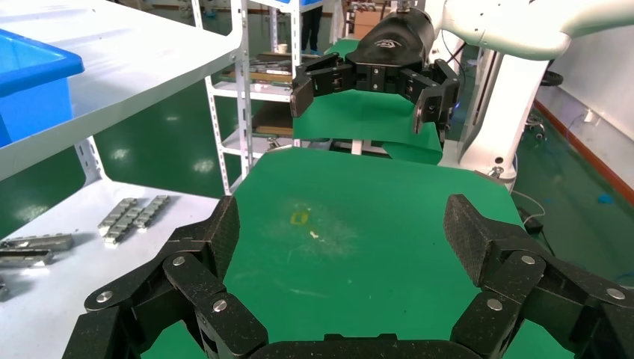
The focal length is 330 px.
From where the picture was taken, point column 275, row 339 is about 421 millimetres away.
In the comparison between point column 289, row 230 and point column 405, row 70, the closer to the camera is point column 405, row 70.
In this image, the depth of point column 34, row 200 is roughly 1987 millimetres.
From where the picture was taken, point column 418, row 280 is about 520 millimetres away.
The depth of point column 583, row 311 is 93 millimetres.
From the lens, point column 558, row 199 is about 2334 millimetres away.
